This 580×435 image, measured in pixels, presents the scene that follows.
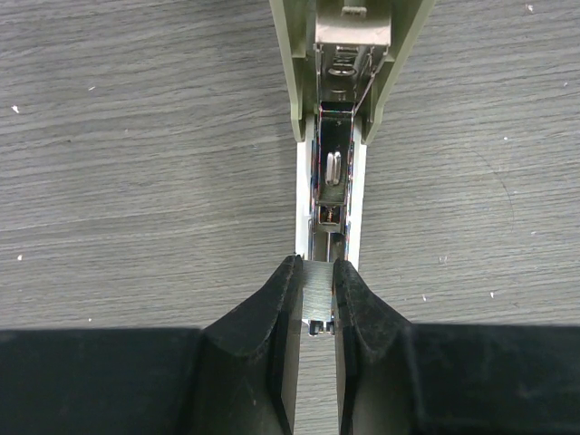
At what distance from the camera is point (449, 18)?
0.156m

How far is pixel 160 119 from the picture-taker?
179 mm

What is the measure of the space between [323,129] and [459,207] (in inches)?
3.46

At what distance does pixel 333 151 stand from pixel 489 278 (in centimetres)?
11.3

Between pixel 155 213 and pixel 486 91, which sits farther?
pixel 155 213

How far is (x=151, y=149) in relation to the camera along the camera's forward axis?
184 mm

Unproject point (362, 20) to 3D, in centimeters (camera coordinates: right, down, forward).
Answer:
(1.4, -3.9, 7.7)

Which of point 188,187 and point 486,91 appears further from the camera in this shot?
point 188,187

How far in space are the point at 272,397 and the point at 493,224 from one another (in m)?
0.154

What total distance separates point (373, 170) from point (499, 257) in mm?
77

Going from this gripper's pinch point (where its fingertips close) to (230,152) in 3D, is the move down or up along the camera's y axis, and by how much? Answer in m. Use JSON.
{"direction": "up", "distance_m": 0.048}

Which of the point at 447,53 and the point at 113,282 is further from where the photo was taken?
the point at 113,282

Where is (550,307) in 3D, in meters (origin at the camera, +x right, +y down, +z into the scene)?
(0.134, 0.046, 0.189)

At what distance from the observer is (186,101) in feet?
0.576

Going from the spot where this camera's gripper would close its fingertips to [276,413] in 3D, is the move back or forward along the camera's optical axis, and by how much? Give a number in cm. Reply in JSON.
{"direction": "back", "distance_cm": 7.7}

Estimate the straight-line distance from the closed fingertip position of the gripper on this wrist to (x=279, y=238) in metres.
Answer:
0.045

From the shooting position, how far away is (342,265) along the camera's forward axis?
0.434 ft

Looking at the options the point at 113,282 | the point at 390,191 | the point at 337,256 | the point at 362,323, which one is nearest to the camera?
the point at 362,323

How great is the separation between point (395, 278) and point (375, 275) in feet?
0.033

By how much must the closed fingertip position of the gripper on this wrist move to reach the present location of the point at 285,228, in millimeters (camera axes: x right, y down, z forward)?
(-12, -13, 40)

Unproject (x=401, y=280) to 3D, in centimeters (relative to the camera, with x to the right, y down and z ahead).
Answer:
(5.6, 3.2, 19.2)

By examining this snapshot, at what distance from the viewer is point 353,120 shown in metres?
0.127

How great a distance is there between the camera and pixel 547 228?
0.178 m

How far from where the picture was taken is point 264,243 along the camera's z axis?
7.57 inches

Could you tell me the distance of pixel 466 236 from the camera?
0.598 ft

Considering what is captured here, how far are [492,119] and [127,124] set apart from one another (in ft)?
0.533

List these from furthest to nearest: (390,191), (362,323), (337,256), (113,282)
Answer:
(113,282) > (390,191) > (337,256) > (362,323)
